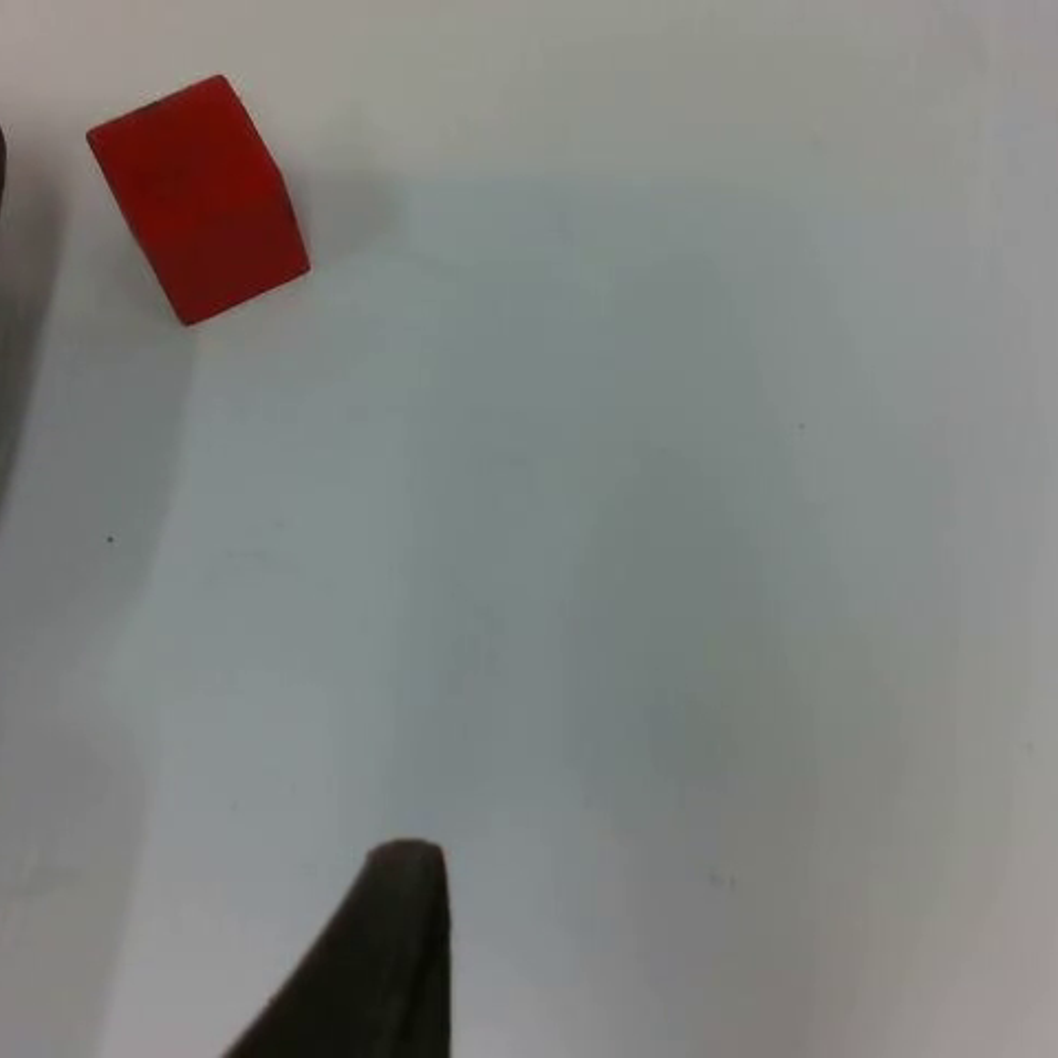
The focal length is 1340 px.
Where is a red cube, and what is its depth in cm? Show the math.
Pixel: (192, 175)
Edge pixels: (132, 233), (275, 164)
Span in pixels = √((275 − 132)² + (233 − 164)²) = 159 px
Actual span ≈ 4.9 cm
Depth = focal length × actual span ÷ span in pixels = 1340 × 4.9 ÷ 159 = 41.3 cm
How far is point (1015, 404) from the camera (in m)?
0.442
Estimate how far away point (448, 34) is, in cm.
50.3
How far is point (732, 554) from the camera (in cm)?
42.4
